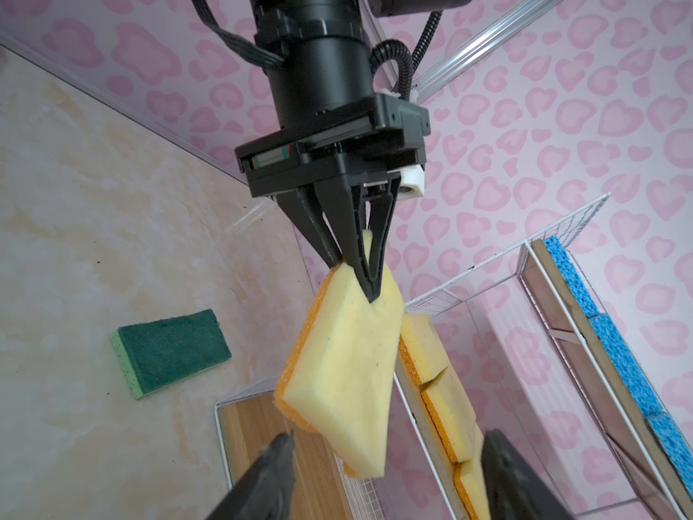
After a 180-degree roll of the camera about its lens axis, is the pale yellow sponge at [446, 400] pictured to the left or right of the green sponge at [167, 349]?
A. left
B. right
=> A. left
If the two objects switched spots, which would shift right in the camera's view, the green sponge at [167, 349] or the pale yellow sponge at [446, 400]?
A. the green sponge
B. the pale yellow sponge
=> A. the green sponge
